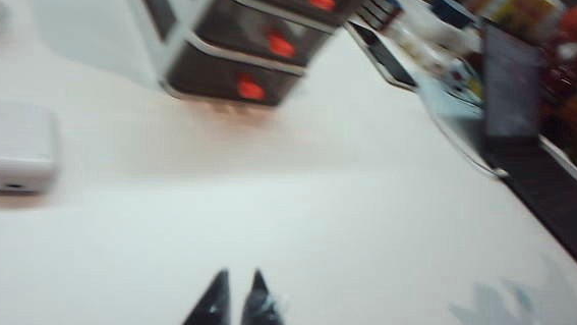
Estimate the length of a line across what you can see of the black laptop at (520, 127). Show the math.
Real size ≈ 32.5 cm
Opposite edges: (485, 37), (572, 255)
Size in the image = √((572 - 485)² + (255 - 37)²) = 235 px
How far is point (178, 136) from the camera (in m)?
0.35
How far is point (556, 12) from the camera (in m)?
1.07
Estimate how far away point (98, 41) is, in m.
0.38
